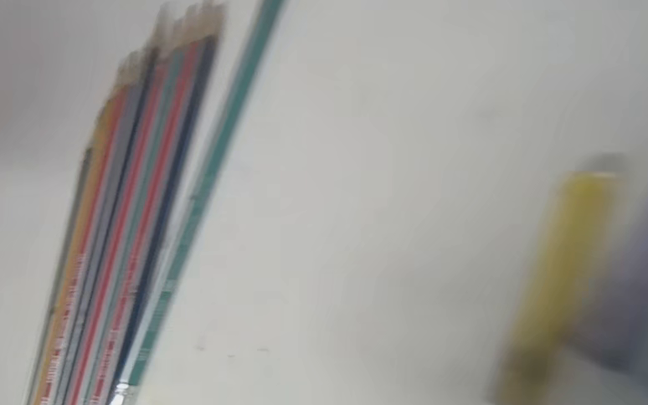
estimated depth of point x=143, y=264	8.3 inches.
point x=368, y=404 depth estimate	5.8 inches.
point x=585, y=159 camera depth	5.5 inches.
depth at point x=94, y=40	10.9 inches.
point x=325, y=315 vs point x=229, y=94 closest	Point x=325, y=315.
